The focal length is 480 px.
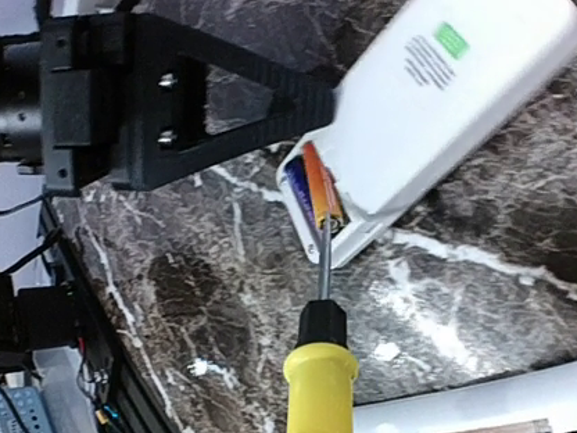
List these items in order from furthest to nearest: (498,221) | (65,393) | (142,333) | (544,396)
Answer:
(65,393) → (142,333) → (498,221) → (544,396)

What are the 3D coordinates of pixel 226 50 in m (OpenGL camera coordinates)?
(-0.023, 0.059, -0.163)

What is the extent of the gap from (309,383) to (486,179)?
3.74 inches

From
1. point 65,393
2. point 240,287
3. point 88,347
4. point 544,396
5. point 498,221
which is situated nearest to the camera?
point 544,396

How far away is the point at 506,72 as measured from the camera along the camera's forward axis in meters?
0.128

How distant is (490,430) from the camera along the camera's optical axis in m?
0.131

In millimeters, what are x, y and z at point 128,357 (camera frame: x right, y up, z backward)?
(-137, -117, -374)

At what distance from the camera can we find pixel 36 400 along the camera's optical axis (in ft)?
2.057

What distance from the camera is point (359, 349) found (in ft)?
0.638

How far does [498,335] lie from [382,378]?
0.184ft

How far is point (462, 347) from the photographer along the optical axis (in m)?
0.159

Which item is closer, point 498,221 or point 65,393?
point 498,221

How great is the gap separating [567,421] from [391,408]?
0.232 ft

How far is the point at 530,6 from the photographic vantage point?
0.121 meters

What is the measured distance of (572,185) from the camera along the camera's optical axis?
13.1cm

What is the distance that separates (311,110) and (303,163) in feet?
0.104

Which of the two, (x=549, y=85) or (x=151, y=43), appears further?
(x=151, y=43)

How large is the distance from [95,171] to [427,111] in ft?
0.397

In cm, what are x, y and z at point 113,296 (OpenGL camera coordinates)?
(-15.4, -6.8, -39.2)

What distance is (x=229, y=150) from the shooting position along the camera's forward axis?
0.564 ft

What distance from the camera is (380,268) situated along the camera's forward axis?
187mm

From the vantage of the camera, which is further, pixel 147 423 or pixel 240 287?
pixel 147 423

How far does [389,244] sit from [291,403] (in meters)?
0.094
